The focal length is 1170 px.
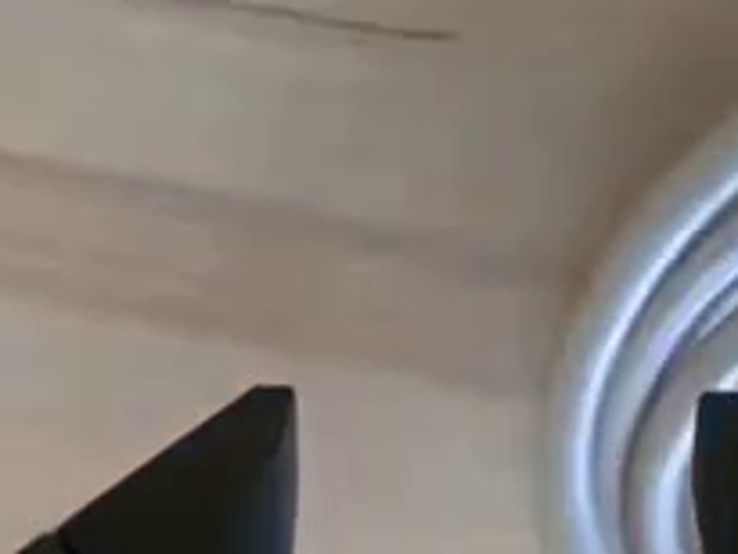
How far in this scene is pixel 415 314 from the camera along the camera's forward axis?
0.532 feet

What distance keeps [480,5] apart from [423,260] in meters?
0.037

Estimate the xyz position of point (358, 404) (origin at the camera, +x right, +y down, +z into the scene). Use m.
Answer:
(-0.001, 0.019, 0.174)

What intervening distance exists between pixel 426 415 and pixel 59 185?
62 millimetres

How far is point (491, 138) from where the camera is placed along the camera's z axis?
5.69 inches

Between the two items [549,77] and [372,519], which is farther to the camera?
[372,519]

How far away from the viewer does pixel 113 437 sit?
0.623 feet

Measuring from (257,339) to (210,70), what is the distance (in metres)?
0.042

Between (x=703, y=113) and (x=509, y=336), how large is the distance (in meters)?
0.042

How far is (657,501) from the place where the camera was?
0.164 m

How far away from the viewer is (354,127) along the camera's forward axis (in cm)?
14.8

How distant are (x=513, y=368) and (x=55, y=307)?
0.226 feet

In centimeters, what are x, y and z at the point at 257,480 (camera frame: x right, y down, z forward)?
(-0.8, 1.5, 8.6)

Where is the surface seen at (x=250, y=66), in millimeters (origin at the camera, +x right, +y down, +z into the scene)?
(-15, -26, 147)

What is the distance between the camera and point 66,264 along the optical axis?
17.2 cm

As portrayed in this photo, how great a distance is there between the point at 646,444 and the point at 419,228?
4.4cm

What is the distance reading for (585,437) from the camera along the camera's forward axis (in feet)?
0.531

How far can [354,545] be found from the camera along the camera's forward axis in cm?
19.1

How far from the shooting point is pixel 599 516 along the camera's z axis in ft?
0.552
